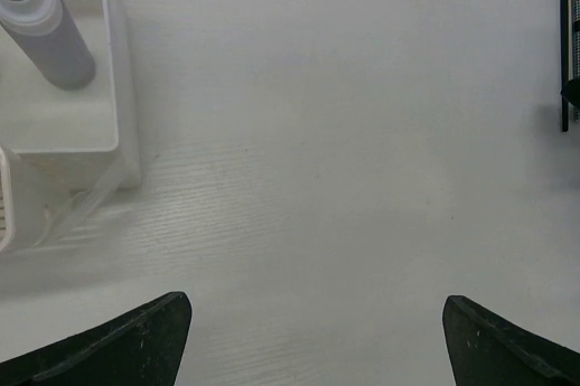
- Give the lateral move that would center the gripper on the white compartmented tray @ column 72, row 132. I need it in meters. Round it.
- Estimate: 0.16 m to the left.
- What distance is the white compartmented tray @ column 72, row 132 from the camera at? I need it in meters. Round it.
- Roughly 0.27 m.
